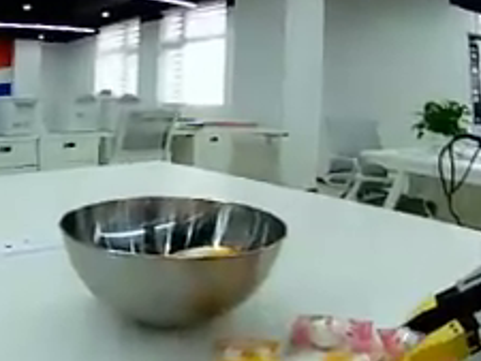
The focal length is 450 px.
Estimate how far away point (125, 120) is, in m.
2.849
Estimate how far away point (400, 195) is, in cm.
242.8
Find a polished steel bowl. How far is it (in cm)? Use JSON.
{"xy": [165, 261], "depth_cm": 30.5}
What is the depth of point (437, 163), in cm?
206.1
